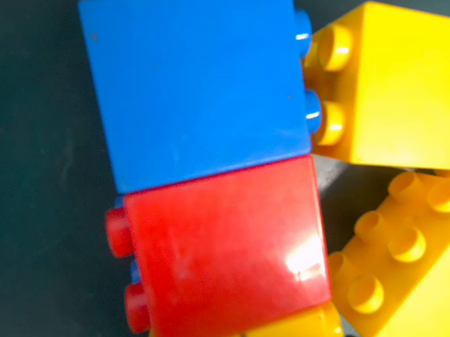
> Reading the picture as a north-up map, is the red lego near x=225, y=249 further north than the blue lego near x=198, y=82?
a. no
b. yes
a.
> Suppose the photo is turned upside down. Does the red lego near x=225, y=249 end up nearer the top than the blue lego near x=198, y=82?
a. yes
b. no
a.
